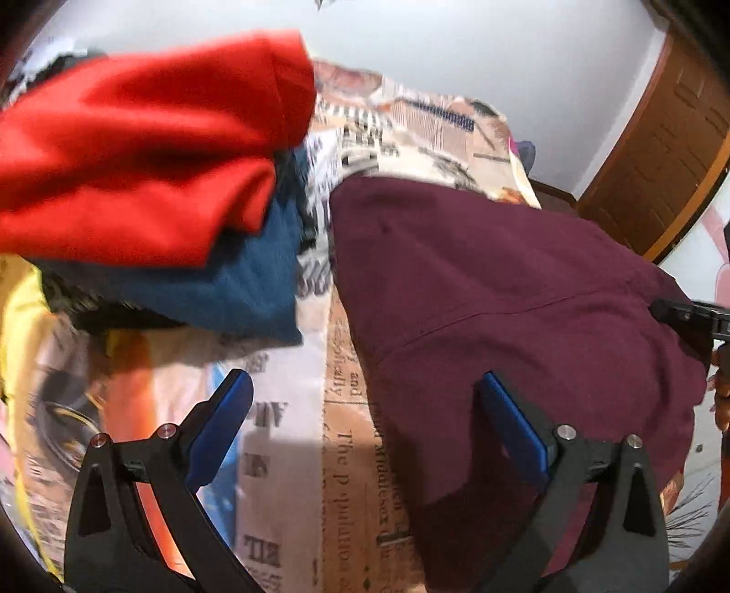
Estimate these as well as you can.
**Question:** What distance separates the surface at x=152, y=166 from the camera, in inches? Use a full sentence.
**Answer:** The camera sees the surface at x=152, y=166 at a depth of 3.9 inches.

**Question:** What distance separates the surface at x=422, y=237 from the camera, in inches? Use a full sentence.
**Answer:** The camera sees the surface at x=422, y=237 at a depth of 6.4 inches.

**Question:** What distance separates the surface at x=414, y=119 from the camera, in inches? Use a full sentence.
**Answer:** The camera sees the surface at x=414, y=119 at a depth of 18.1 inches.

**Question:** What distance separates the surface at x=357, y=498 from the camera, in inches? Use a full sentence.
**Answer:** The camera sees the surface at x=357, y=498 at a depth of 4.8 inches.

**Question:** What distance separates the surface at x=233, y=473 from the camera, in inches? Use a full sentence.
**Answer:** The camera sees the surface at x=233, y=473 at a depth of 5.2 inches.

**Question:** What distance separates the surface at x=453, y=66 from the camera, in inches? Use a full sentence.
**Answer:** The camera sees the surface at x=453, y=66 at a depth of 37.4 inches.

